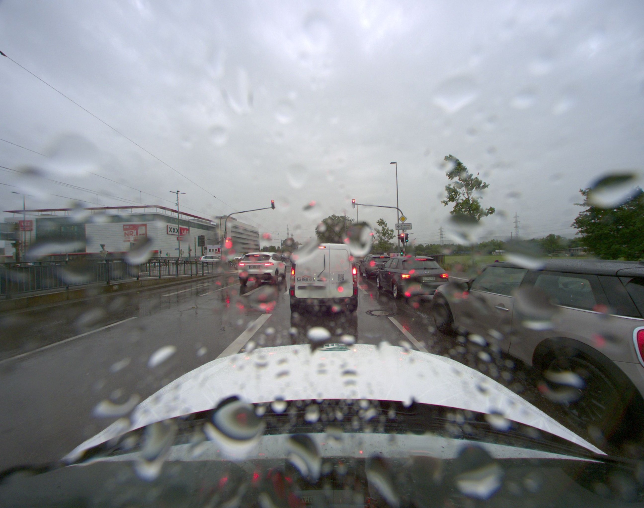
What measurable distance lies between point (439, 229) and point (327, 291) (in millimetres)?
19487

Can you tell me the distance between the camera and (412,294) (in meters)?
7.23

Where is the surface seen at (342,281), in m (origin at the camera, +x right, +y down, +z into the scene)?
(0.40, 0.69, 5.90)

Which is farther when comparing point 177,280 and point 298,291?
point 177,280

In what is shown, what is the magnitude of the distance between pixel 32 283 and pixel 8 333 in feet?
4.43

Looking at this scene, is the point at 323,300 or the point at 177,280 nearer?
the point at 323,300

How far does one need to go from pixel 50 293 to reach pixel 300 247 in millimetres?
7839

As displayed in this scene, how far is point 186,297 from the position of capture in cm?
1448

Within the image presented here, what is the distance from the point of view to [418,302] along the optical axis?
725cm

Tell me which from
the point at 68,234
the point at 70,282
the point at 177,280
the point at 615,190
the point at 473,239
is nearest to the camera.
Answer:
the point at 70,282

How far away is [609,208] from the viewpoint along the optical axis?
30481mm

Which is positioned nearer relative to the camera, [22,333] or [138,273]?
[22,333]

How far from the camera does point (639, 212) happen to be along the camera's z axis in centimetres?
2754

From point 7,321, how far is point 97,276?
3295 mm

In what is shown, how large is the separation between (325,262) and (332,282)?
51cm

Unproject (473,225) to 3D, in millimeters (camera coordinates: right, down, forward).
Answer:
(10109, -1838, 16561)

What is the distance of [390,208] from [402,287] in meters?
17.0

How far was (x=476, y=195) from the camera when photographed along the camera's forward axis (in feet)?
56.1

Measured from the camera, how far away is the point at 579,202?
102 ft

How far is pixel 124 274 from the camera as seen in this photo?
10.1m

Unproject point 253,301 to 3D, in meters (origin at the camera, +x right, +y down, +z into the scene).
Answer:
(-3.45, 2.27, 11.33)

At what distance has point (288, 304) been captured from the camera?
19.1 ft

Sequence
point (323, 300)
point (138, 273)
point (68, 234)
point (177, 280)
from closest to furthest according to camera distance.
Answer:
1. point (323, 300)
2. point (138, 273)
3. point (177, 280)
4. point (68, 234)
